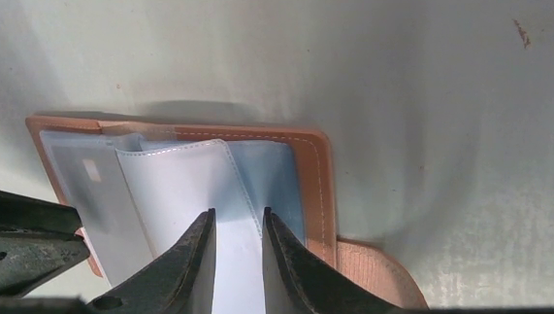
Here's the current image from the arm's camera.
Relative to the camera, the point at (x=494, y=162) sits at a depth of 113 mm.
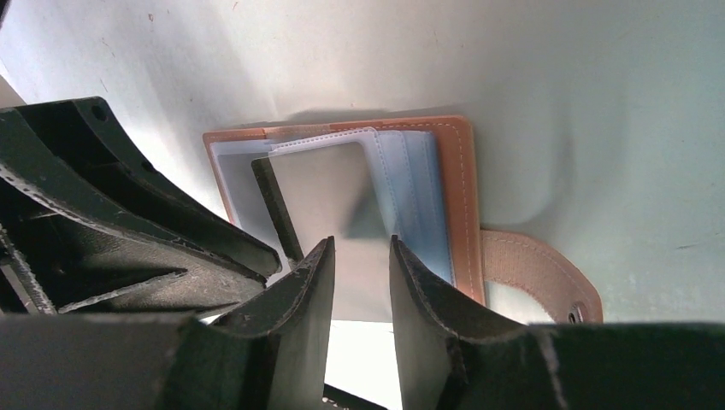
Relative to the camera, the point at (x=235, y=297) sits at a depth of 161 mm.
